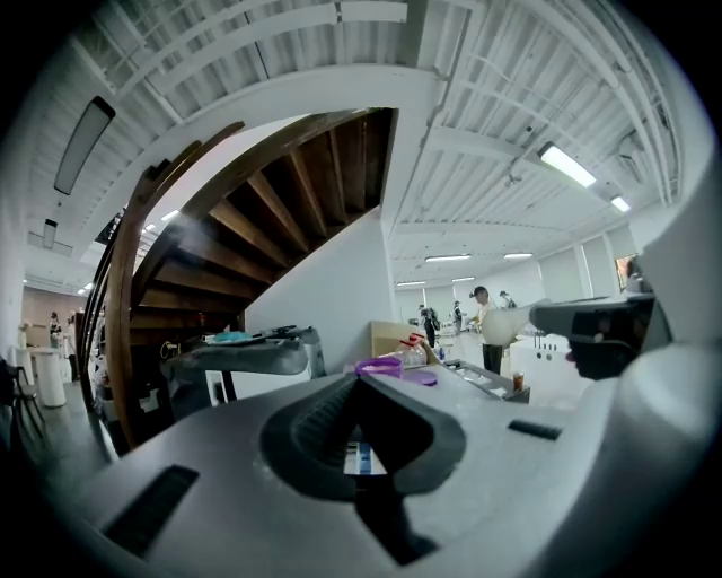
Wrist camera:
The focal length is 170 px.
Next: depth of the spot at pixel [482, 210] minus depth of the spot at pixel [325, 301]. Answer in feet.

1.4

What's the distance to the spot at pixel [274, 246] from the camera position (feet)?

4.8

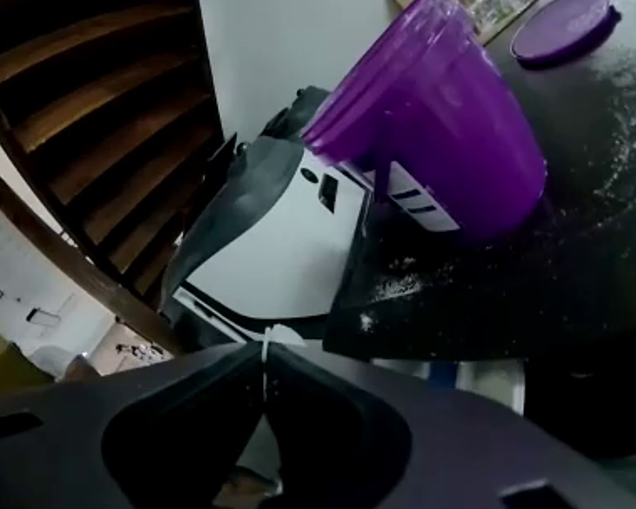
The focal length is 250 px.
Next: depth of the spot at pixel [69, 39] minus depth of the spot at pixel [349, 148]. Answer in feet.

1.0

What's the distance to the spot at pixel [430, 26] from the camera position (feet)?

0.3

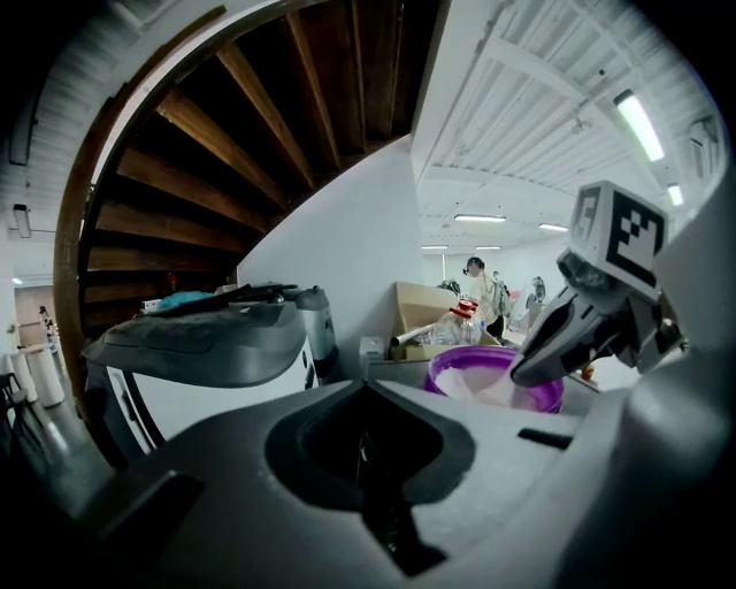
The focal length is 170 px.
Next: depth of the spot at pixel [491, 217] minus depth of the spot at pixel [484, 372]. Answer in feet.

8.6

What's the distance to the spot at pixel [243, 153] from the camera position (feet)?

2.2

